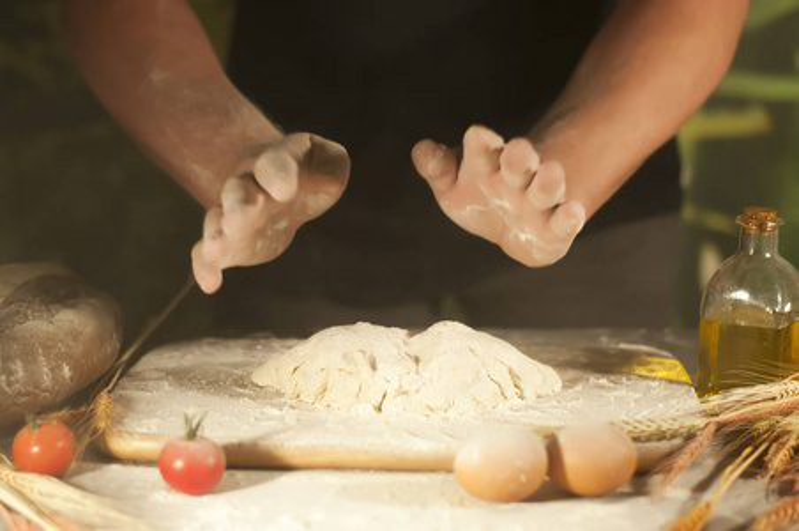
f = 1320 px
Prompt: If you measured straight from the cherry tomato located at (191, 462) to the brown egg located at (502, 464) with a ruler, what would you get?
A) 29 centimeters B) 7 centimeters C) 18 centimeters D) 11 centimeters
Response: C

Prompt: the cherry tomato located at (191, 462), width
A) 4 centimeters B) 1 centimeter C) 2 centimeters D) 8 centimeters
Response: A

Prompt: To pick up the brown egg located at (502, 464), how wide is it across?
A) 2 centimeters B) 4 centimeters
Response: B

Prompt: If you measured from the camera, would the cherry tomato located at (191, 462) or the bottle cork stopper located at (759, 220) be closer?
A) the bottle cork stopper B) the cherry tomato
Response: B

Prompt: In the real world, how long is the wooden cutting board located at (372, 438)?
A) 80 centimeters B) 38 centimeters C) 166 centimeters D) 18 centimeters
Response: B

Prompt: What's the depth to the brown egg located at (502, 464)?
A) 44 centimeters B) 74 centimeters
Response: B

